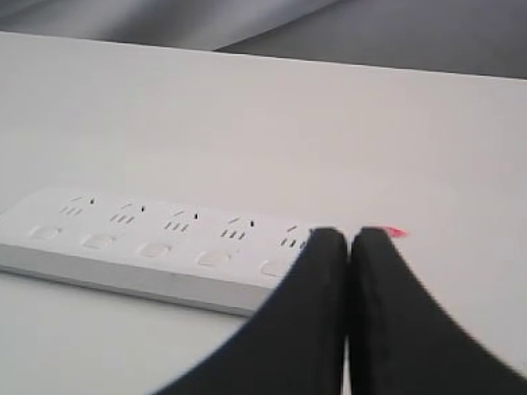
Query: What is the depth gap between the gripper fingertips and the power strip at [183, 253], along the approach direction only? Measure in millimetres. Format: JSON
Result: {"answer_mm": 260}
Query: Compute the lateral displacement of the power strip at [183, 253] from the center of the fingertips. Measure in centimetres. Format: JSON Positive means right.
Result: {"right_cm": -10}
